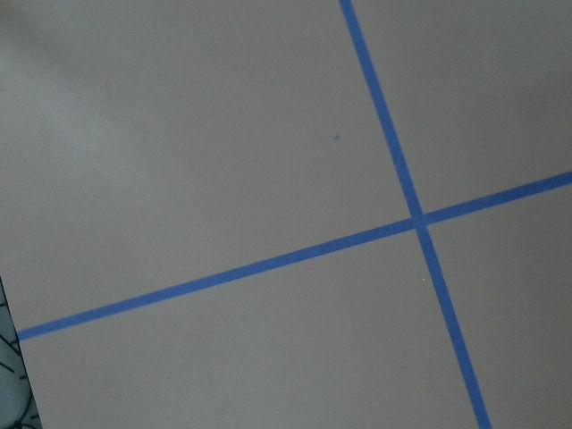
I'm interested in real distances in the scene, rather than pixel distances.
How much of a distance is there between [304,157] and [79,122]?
0.22m

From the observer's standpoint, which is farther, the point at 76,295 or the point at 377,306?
the point at 76,295

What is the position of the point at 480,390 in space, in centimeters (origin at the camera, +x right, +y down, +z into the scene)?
(16.6, 14.9, 35.4)

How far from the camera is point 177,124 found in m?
0.39

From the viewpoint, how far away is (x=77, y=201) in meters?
0.40

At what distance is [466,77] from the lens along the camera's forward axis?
35.8 centimetres

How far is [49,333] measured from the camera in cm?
40.7

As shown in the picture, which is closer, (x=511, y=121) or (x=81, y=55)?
(x=511, y=121)

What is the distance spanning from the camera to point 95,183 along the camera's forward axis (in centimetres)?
40.1

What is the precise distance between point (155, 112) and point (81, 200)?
0.11 meters

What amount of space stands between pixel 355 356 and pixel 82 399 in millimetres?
267

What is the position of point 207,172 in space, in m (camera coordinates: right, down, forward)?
(-0.073, -0.041, 0.386)

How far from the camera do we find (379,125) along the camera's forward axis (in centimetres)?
36.5

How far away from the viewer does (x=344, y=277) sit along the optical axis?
369 mm

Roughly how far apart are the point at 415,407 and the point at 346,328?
9.0 centimetres

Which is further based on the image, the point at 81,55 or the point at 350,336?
the point at 81,55

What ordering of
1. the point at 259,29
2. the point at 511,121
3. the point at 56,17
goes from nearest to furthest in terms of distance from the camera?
the point at 511,121 → the point at 259,29 → the point at 56,17

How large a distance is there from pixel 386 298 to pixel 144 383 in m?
0.24

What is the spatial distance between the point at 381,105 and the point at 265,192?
0.419 ft

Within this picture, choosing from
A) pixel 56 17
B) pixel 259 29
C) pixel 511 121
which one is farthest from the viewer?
pixel 56 17

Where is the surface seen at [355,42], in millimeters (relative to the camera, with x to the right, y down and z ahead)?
(62, -155, 369)

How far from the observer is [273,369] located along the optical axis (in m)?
0.38

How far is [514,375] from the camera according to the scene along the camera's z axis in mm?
350
